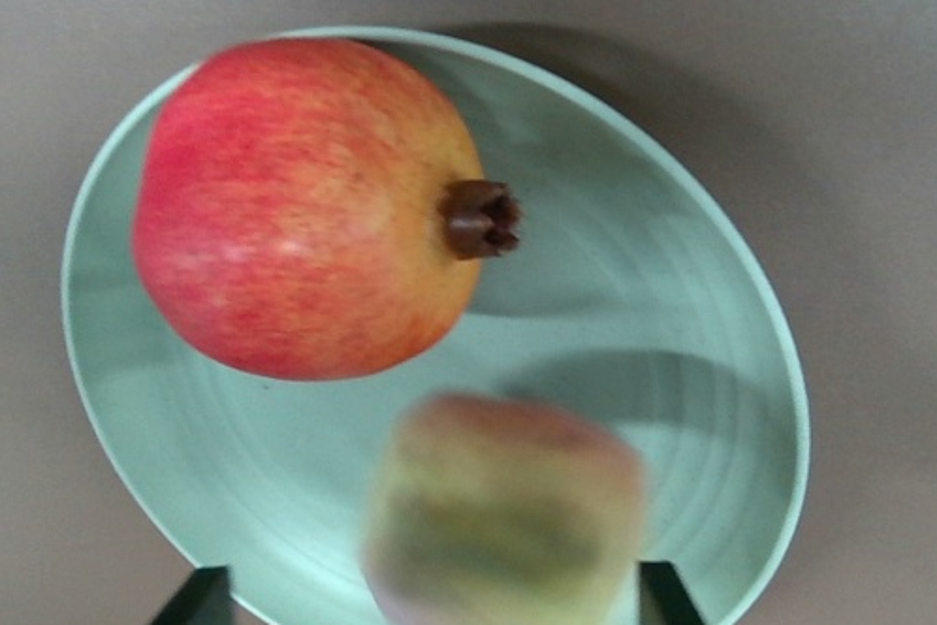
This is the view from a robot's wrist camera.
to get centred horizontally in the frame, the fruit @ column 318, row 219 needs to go right.
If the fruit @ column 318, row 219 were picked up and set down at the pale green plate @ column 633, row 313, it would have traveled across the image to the right.
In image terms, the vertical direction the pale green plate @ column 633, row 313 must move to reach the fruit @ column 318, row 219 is up.
